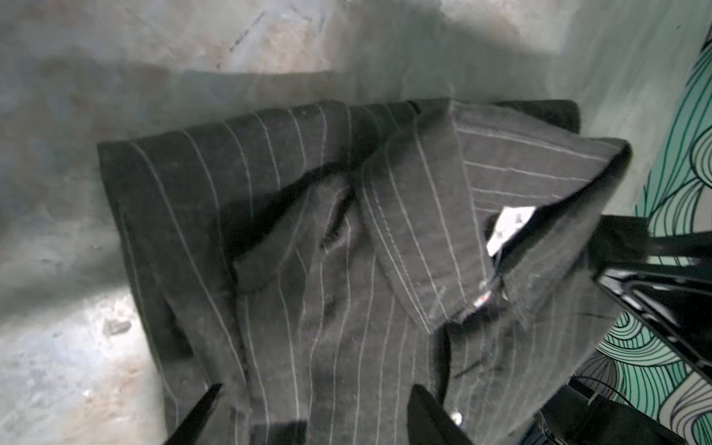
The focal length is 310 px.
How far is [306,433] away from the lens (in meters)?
0.13

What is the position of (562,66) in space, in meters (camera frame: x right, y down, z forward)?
(0.143, -0.103, 0.240)

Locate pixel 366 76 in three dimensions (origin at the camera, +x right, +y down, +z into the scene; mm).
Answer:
(3, -57, 132)

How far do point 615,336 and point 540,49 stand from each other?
71.0 cm

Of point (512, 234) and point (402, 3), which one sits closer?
point (402, 3)

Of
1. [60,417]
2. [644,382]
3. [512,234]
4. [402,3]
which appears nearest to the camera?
[60,417]

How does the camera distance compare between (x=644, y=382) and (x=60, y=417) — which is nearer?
(x=60, y=417)

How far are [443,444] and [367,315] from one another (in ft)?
0.24

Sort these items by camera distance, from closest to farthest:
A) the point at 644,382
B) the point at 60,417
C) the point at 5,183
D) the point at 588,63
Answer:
the point at 5,183 < the point at 60,417 < the point at 588,63 < the point at 644,382

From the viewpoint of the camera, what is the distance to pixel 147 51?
80 millimetres

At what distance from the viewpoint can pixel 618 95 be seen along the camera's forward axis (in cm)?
33.0

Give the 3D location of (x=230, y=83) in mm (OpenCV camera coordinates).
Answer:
(-42, -43, 97)

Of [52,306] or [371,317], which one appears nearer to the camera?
[52,306]

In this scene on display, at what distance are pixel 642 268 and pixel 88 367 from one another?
27.1cm

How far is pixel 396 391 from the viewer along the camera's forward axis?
166 millimetres

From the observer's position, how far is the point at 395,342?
15.6cm

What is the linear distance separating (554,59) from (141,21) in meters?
0.25

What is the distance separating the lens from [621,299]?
210 mm

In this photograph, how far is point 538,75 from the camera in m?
0.22

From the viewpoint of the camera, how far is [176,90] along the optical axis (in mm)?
88

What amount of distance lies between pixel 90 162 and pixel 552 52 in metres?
0.26

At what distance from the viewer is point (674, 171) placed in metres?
0.57

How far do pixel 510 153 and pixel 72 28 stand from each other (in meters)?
0.14
